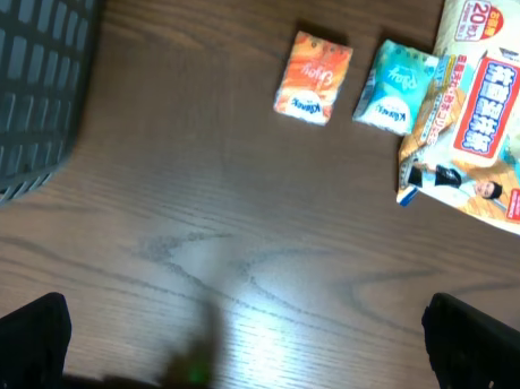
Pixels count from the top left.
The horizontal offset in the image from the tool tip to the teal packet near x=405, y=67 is 5.7 inches right.
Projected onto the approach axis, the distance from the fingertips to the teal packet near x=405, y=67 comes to 10.6 inches.
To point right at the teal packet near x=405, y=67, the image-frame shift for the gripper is up.
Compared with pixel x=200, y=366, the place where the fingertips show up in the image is higher.
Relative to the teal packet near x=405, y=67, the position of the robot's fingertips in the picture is lower.
